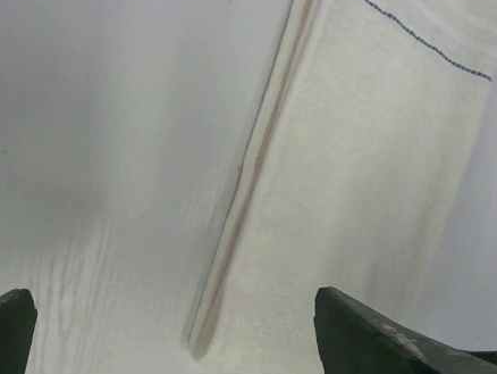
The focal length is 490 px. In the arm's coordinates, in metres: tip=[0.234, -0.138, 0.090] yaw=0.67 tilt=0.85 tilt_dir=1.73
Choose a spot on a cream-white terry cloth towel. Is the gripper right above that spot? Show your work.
Cream-white terry cloth towel: at (367, 150)
Spot straight below the gripper: (83, 252)
Gap right in the image ≈ 0.179 m
Gap up in the image ≈ 0.046 m
Image right, in the arm's axes = (cos(yaw), sin(yaw)) = (cos(0.67), sin(0.67)) = (0.784, 0.621)
Image up, in the arm's axes = (-sin(yaw), cos(yaw)) = (-0.621, 0.784)
Move = gap right · image right + gap up · image up = 0.179 · (0.784, 0.621) + 0.046 · (-0.621, 0.784) = (0.112, 0.147) m
Goal = tip + move = (0.234, -0.138) + (0.112, 0.147) = (0.346, 0.009) m
Length of the move = √(0.112² + 0.147²) = 0.185 m
Lined up (within 0.02 m)? 0.185 ≥ 0.02, so no
